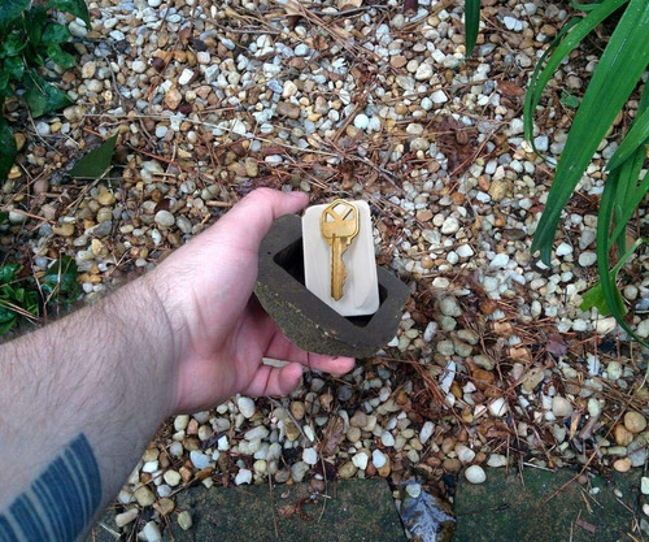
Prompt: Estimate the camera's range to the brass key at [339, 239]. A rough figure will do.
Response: roughly 57 cm

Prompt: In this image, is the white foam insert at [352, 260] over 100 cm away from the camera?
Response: no

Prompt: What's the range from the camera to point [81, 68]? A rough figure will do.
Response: roughly 72 cm

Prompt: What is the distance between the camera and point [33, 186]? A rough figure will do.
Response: roughly 70 cm

